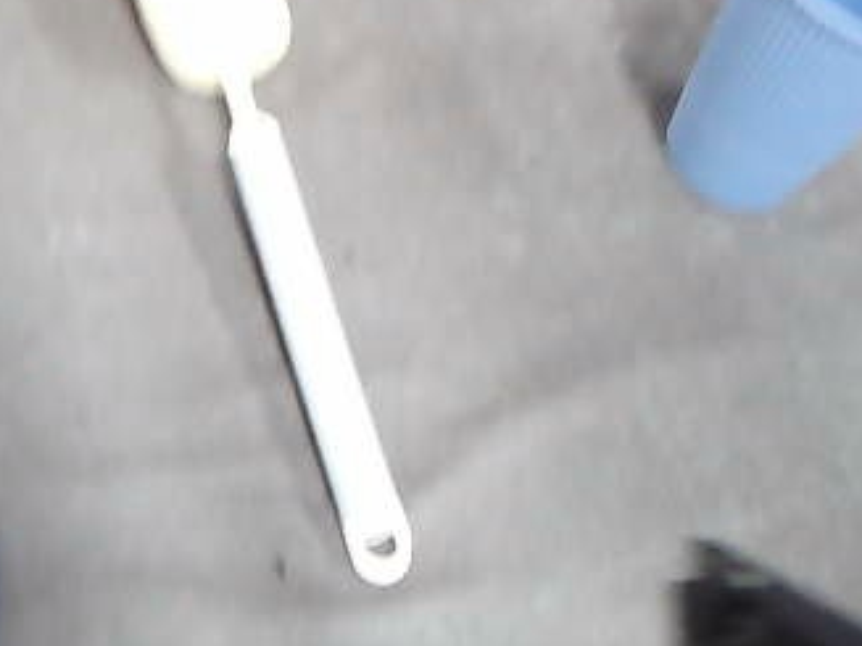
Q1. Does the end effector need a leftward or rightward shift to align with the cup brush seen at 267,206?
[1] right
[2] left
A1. 2

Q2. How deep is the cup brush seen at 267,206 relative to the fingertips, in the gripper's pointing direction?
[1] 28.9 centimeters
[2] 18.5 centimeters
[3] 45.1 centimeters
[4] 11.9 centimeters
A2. 1

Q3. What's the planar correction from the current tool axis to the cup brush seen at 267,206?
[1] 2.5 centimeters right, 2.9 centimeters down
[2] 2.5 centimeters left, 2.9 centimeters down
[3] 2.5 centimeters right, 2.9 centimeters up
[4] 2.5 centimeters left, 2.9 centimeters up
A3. 2

